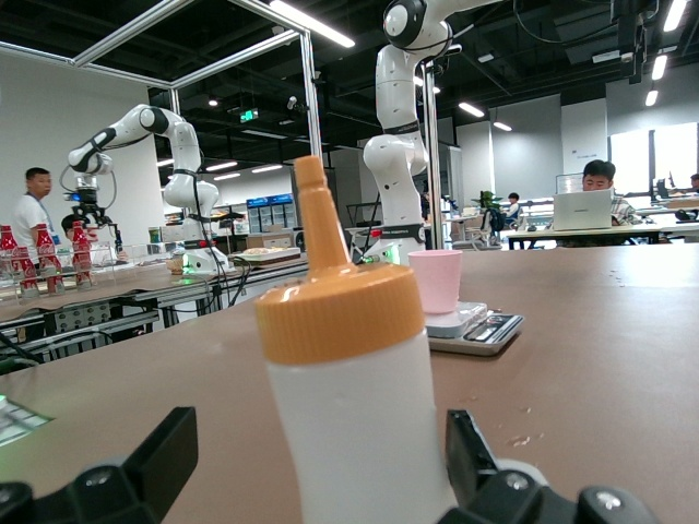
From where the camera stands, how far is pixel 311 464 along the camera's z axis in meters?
0.132

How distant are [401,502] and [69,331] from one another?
4.664 feet

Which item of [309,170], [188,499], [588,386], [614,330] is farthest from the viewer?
[614,330]

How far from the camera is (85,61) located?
2.175 metres

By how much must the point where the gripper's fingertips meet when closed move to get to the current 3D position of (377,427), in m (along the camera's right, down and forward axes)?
(0.018, -0.011, -0.038)

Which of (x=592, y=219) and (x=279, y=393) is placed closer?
(x=279, y=393)

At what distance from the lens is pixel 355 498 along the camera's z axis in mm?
128

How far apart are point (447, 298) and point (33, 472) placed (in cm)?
47.1

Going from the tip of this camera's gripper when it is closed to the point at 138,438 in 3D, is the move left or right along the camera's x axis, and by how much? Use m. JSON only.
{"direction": "left", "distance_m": 0.182}

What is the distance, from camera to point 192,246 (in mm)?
1737

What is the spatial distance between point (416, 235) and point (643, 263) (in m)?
0.594

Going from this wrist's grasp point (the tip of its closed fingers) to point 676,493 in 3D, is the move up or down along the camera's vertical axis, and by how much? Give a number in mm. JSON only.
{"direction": "down", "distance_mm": 78}

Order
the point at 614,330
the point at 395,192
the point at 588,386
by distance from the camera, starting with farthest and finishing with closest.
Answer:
the point at 395,192, the point at 614,330, the point at 588,386

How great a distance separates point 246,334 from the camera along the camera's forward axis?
712 mm

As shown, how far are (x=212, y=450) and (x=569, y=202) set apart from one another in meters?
2.603

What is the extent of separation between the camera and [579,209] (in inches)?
96.92

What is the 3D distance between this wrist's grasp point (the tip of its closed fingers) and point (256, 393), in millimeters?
318

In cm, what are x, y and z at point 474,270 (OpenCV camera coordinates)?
(35.7, 1.8, 123.6)

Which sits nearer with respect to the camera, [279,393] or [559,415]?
[279,393]

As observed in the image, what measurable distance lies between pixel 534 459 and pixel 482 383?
0.138 metres

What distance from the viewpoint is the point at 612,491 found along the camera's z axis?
9.6 centimetres

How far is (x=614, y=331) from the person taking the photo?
0.564 meters

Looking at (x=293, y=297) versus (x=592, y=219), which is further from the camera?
(x=592, y=219)

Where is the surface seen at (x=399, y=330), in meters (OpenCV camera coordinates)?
(0.014, 0.020, 0.127)

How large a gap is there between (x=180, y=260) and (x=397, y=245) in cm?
105.3

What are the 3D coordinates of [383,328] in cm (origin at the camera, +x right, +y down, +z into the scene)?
(0.9, 1.9, 12.5)

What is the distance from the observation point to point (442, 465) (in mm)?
142
